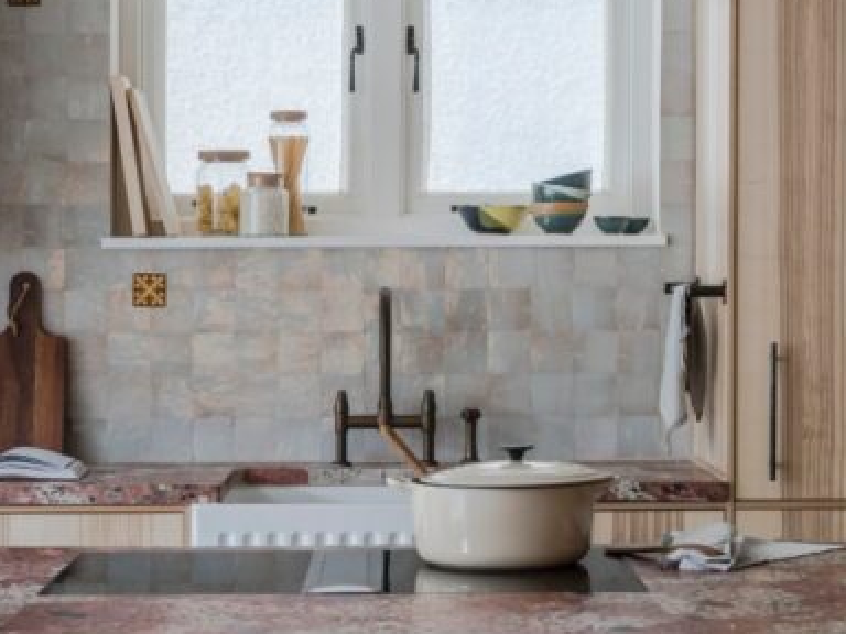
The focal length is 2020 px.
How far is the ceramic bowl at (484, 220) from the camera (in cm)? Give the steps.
Endpoints: (452, 211), (526, 212)
Actual size ≈ 18.1 cm
Apparent size = √((526 - 452)² + (212 - 211)²) = 74 px
Depth = focal length × actual size / apparent size = 2020 × 18.1 / 74 = 494.1 cm
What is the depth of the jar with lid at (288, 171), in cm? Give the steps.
Endpoints: (289, 109), (289, 233)
Actual size ≈ 30.8 cm
Apparent size = 233 - 109 = 124 px
Depth = focal length × actual size / apparent size = 2020 × 30.8 / 124 = 501.7 cm
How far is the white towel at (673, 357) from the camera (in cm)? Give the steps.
Endpoints: (674, 284), (673, 431)
Actual size ≈ 33.8 cm
Apparent size = √((674 - 673)² + (431 - 284)²) = 147 px
Depth = focal length × actual size / apparent size = 2020 × 33.8 / 147 = 464.5 cm
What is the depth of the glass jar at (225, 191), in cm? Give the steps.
Endpoints: (224, 148), (218, 234)
Actual size ≈ 21.3 cm
Apparent size = √((224 - 218)² + (234 - 148)²) = 86 px
Depth = focal length × actual size / apparent size = 2020 × 21.3 / 86 = 500.3 cm
